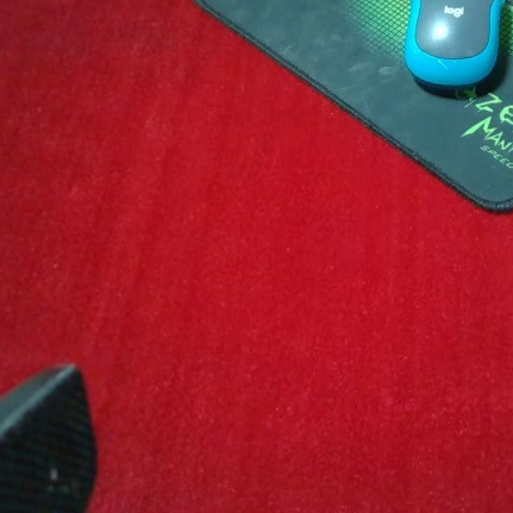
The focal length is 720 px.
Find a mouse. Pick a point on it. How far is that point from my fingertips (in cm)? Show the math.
Where the fingertips would meet: at (383, 407), depth ≈ 12.4 cm
Mouse: at (452, 23), depth ≈ 41.8 cm
Ahead = object depth - fingertip depth = 41.8 - 12.4 = 29.4 cm
Right of the fingertips ≈ 4.8 cm
Down from the fingertips ≈ -15.0 cm
Distance = √(ahead² + right² + down²) = √(29.4² + 4.8² + (-15.0)²) = 33.4 cm
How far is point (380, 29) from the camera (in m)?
0.466
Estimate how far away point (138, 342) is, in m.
0.367
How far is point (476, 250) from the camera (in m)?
0.386
